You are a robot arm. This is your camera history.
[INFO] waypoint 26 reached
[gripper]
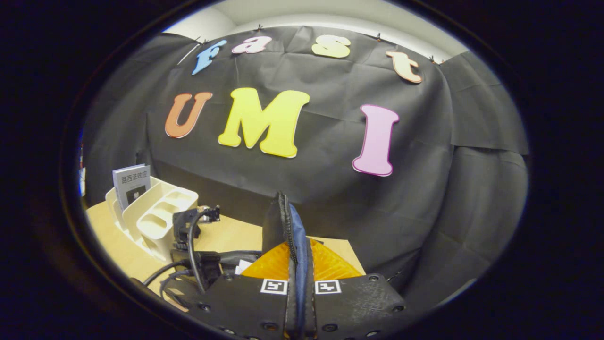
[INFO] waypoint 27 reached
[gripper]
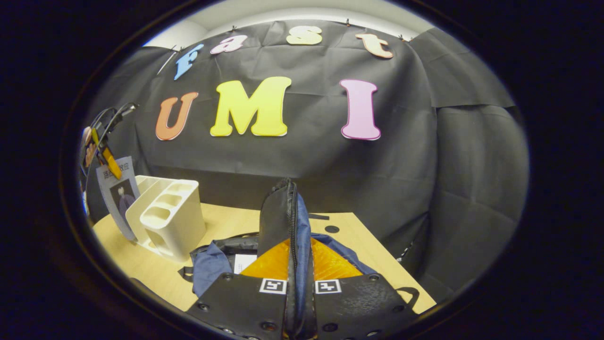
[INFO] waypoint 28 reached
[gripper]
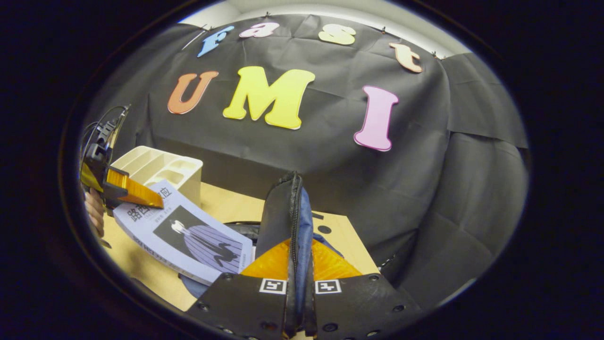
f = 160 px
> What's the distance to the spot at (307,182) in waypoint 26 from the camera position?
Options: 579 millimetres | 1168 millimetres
579 millimetres
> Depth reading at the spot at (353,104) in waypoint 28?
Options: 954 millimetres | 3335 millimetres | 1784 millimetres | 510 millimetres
510 millimetres
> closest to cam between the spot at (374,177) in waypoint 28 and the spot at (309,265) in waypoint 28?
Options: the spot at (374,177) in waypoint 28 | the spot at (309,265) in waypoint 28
the spot at (309,265) in waypoint 28
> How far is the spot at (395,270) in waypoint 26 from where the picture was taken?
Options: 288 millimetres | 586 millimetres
586 millimetres
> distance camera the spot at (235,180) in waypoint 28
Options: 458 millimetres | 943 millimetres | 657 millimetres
657 millimetres
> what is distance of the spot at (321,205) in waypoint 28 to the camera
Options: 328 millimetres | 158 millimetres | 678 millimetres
678 millimetres
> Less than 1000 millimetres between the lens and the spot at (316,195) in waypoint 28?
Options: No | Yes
Yes
